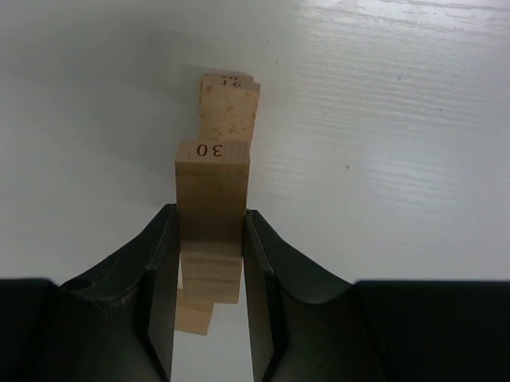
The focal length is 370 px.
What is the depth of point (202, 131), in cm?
16.6
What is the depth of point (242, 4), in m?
0.17
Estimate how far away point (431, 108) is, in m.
0.18
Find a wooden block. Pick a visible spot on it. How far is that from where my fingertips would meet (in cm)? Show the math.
Where the fingertips would meet: pixel (209, 215), depth ≈ 14.9 cm
Wooden block: pixel (230, 98), depth ≈ 15.7 cm
Ahead = object depth − fingertip depth = 15.7 − 14.9 = 0.8 cm
Right of the fingertips ≈ 0.8 cm
Down from the fingertips ≈ -4.8 cm
Distance = √(ahead² + right² + down²) = √(0.8² + 0.8² + (-4.8)²) = 4.9 cm
